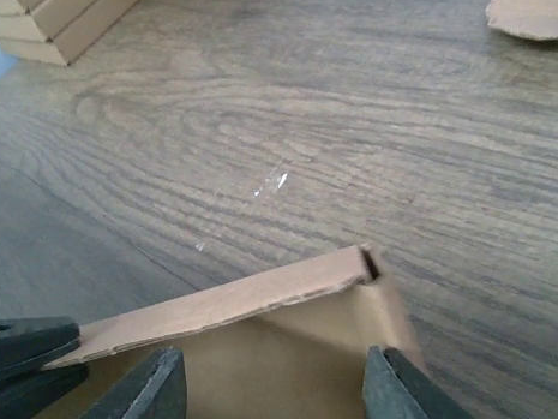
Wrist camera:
Would you say the spot at (243,381) or the spot at (467,1) is farther from the camera?

spot at (467,1)

What distance separates the spot at (407,161) from the camera, in metres? Leave out the unit.

0.260

Could you tell me how far apart the spot at (91,115) and the spot at (407,161) really are, in metres? Leave out the unit.

0.308

